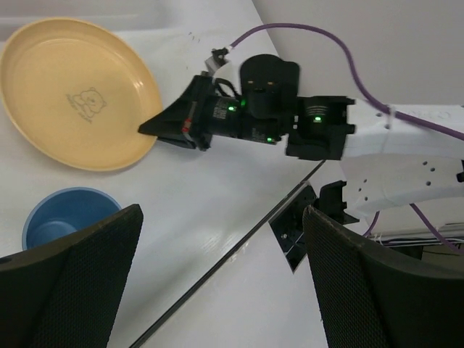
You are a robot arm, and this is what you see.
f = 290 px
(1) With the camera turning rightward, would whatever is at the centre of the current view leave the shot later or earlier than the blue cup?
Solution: later
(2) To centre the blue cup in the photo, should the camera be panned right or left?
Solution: left
